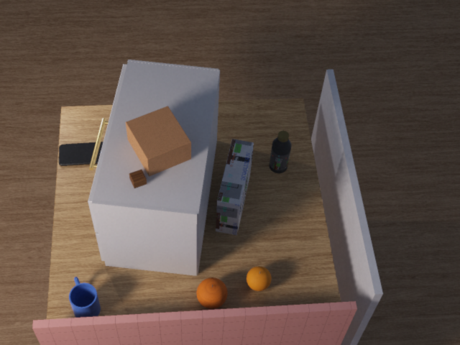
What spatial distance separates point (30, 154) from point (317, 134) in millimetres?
1303

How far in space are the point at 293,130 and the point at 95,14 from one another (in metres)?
1.702

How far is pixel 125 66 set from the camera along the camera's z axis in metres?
1.839

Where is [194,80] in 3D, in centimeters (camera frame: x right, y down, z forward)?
(-9.1, -23.5, 181.0)

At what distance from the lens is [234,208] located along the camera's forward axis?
179.5cm

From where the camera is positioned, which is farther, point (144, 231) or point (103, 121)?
point (103, 121)

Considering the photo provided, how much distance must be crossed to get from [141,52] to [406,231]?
1.461 meters

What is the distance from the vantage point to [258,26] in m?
3.445

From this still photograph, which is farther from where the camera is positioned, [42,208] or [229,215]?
[42,208]

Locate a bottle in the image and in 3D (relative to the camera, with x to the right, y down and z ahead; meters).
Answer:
(280, 153), at (0.140, -0.053, 1.948)

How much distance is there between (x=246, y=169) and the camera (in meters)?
1.842

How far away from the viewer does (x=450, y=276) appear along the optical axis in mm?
2709

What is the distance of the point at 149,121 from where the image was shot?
1640 mm

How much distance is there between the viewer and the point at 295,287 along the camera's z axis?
182.5 cm

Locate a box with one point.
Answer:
[158, 141]

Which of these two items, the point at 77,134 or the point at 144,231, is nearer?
the point at 144,231

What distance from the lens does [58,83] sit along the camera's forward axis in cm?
318.1

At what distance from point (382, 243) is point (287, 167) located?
91.9cm

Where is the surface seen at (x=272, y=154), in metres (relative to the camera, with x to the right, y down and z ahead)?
(0.120, -0.049, 1.976)
